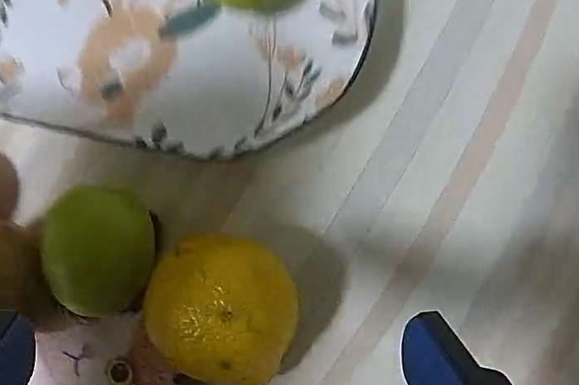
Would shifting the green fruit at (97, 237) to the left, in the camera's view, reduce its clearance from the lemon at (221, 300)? no
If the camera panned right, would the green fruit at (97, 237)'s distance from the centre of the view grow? yes
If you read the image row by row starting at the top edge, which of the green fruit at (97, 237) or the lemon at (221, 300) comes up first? the green fruit
